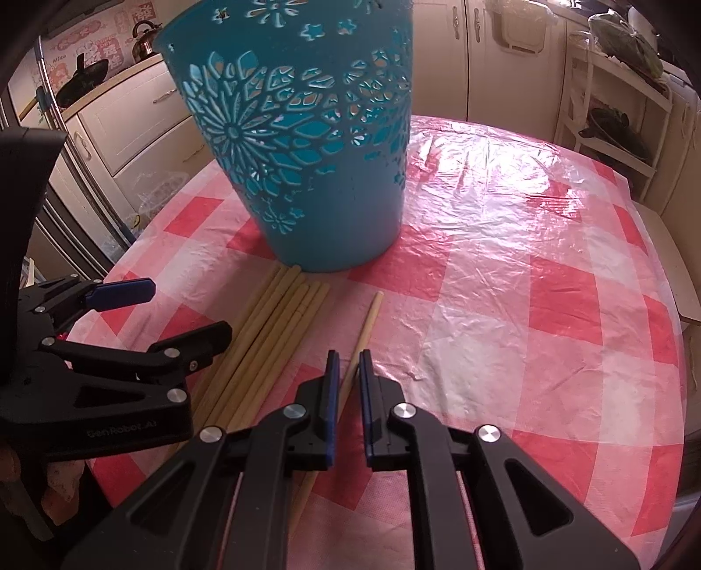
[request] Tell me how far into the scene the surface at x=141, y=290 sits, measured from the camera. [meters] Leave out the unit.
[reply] 0.145
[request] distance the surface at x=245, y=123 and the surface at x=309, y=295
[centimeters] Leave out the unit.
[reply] 10.0
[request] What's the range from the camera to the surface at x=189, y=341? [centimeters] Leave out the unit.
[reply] 10.7
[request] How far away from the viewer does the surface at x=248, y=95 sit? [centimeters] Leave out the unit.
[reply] 7.2
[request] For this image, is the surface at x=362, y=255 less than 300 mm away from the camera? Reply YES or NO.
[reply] YES.
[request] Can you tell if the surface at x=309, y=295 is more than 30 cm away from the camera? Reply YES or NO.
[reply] NO.
